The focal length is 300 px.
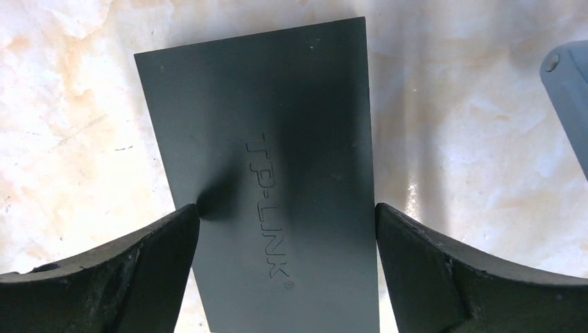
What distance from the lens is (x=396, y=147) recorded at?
0.492 feet

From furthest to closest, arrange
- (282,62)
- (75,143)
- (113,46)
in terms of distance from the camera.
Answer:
1. (75,143)
2. (113,46)
3. (282,62)

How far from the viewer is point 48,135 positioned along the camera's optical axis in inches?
7.15

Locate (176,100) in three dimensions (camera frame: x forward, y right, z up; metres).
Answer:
(0.132, -0.052, 0.030)

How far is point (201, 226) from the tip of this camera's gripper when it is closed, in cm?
4.4

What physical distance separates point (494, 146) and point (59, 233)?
0.896 feet

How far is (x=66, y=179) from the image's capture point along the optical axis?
0.191m

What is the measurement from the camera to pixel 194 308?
0.209 metres

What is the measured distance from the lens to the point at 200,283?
0.163 m

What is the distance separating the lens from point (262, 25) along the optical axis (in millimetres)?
141

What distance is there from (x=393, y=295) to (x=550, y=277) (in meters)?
0.065

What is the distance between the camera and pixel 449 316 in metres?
0.078

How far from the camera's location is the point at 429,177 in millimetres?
152

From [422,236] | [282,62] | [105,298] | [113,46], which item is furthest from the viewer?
[113,46]

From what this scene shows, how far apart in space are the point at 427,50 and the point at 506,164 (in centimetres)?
6.7

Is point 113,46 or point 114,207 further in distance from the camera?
point 114,207

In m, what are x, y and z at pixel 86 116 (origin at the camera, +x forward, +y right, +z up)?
(0.173, -0.121, 0.031)

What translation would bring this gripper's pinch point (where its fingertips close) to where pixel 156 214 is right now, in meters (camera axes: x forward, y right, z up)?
(0.039, -0.083, -0.009)

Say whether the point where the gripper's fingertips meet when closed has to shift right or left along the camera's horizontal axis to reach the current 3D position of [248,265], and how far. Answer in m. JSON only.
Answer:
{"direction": "left", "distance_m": 0.020}

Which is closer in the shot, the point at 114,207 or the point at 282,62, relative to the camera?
the point at 282,62

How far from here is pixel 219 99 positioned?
0.424ft

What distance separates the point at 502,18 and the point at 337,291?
5.72 inches

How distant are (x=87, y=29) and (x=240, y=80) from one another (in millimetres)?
98

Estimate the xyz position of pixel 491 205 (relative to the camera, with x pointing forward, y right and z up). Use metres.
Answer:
(0.152, 0.101, -0.019)

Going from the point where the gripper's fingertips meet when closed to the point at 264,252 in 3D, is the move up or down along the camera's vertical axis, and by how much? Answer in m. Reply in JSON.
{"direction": "down", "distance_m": 0.022}

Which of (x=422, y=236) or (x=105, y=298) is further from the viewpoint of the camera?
(x=422, y=236)

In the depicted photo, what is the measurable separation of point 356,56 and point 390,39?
0.029 m
